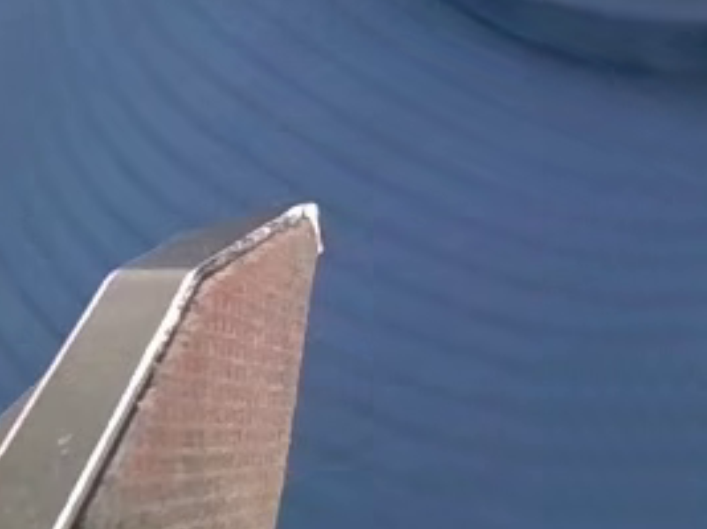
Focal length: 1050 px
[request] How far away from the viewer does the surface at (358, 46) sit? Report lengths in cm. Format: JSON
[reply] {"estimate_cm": 16.5}
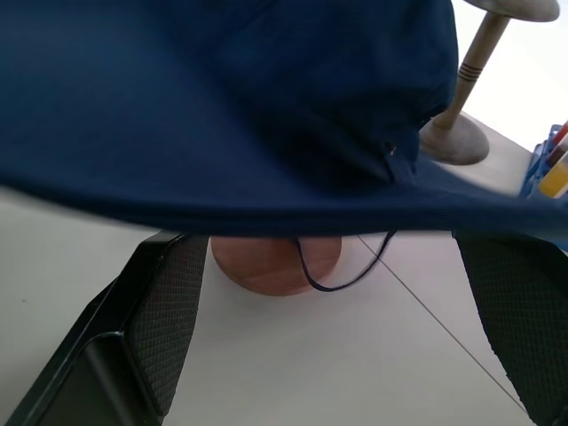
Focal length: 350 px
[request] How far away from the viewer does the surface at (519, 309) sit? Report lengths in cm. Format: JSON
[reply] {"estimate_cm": 7.2}
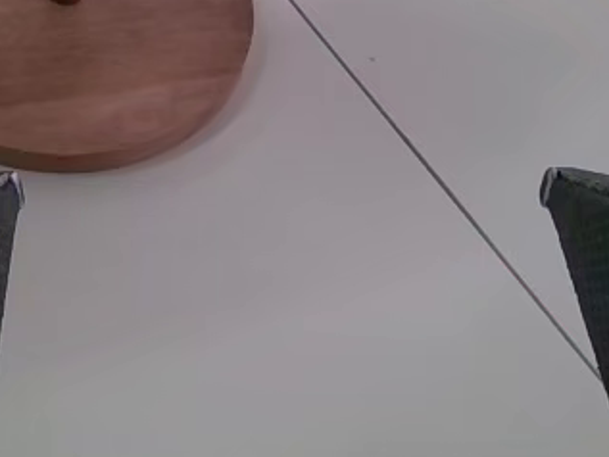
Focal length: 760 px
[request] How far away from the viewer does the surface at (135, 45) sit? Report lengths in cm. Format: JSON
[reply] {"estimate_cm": 25.2}
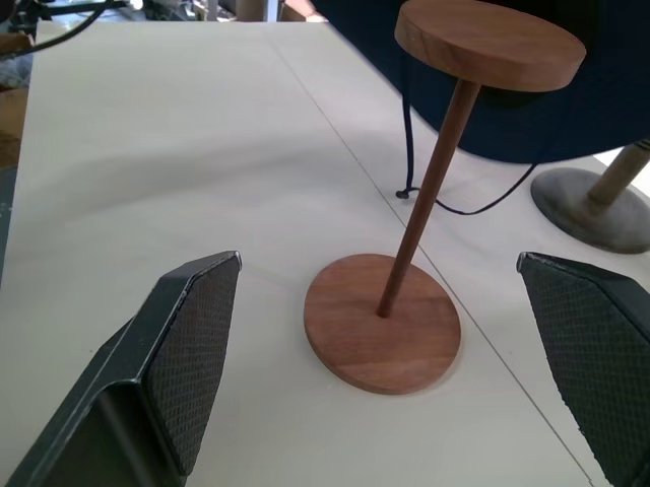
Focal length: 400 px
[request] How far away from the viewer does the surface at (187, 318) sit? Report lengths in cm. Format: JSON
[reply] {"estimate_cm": 7.0}
